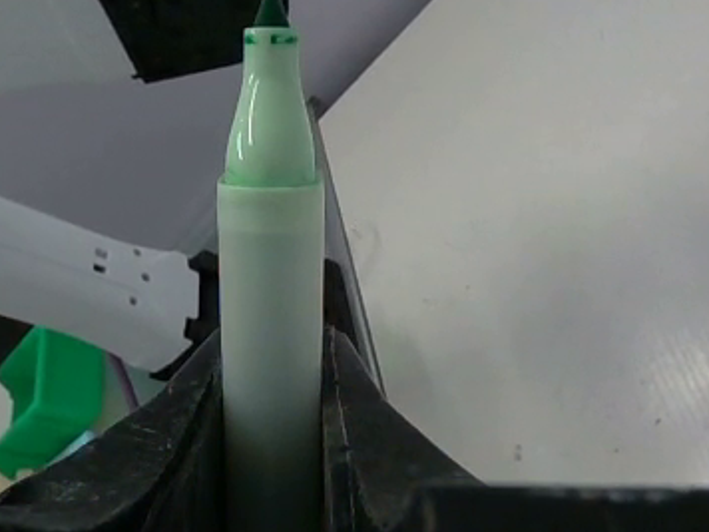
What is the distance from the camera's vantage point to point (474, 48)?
603 mm

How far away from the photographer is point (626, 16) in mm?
500

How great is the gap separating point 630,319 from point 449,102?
24.7 cm

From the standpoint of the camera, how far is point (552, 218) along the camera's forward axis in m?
0.49

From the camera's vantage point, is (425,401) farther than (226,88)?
No

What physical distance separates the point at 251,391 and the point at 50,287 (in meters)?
0.35

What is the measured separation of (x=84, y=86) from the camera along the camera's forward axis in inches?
27.46

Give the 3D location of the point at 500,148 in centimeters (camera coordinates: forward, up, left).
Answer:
(54.5, 8.1, -10.0)

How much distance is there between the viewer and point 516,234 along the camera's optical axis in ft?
1.67

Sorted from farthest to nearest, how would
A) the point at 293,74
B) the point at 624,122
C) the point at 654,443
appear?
the point at 624,122, the point at 654,443, the point at 293,74

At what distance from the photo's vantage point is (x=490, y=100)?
56.9cm

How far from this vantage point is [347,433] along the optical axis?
95 millimetres

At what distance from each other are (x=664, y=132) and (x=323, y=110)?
37.1 cm

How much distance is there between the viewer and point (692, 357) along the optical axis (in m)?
0.40

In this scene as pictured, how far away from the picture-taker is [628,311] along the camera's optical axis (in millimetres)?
430

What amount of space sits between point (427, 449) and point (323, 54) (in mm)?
665

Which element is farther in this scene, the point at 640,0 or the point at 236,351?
the point at 640,0

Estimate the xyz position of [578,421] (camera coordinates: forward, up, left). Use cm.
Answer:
(43.0, -8.4, -12.0)

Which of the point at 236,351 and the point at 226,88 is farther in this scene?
the point at 226,88

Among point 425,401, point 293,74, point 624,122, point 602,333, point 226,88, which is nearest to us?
point 293,74

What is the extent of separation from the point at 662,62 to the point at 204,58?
301mm

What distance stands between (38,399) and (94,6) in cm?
64.7

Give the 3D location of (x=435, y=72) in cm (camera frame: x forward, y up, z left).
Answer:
(63.0, 15.5, -6.4)
